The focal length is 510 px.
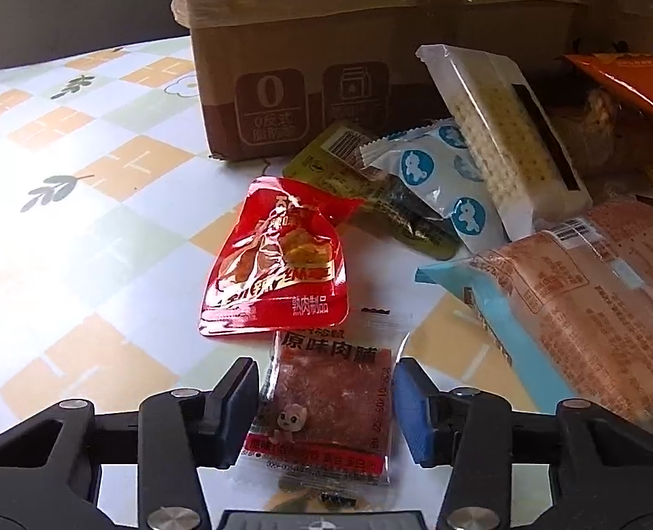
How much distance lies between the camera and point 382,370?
5.75 inches

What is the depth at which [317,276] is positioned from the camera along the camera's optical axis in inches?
7.34

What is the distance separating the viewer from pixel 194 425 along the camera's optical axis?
95mm

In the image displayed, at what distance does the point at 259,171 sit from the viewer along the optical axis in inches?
10.45

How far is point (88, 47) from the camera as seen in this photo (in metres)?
1.088

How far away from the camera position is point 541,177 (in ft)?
0.643

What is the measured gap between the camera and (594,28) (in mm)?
237

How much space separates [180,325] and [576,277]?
0.146 m

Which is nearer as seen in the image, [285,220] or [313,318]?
[313,318]

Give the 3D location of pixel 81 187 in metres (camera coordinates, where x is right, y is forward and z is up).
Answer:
(-0.142, 0.266, 0.044)

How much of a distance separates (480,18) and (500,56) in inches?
0.97

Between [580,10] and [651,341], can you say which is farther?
[580,10]

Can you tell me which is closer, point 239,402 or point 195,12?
point 239,402

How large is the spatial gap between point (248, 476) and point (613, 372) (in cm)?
10.9

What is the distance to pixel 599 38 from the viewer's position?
0.794ft

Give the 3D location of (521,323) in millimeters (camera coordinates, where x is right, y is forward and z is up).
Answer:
(60, 147, -18)

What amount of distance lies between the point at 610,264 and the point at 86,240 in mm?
230

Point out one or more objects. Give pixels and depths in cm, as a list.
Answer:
- jerky packet (327, 397): 14.1 cm
- table (14, 213): 25.2 cm
